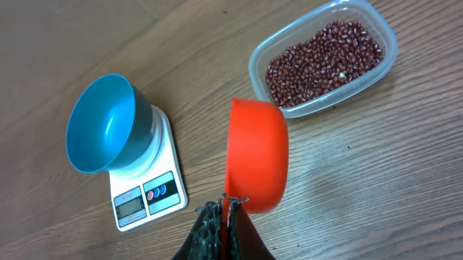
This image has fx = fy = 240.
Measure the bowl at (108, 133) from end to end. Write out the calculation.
True span ≈ 16.4 cm
Opposite edges: (74, 165), (140, 92)
Span in pixels = sqrt((140 - 74)^2 + (165 - 92)^2) = 98 px
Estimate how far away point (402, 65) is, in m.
0.29
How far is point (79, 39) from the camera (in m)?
0.55
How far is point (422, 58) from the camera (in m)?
0.29
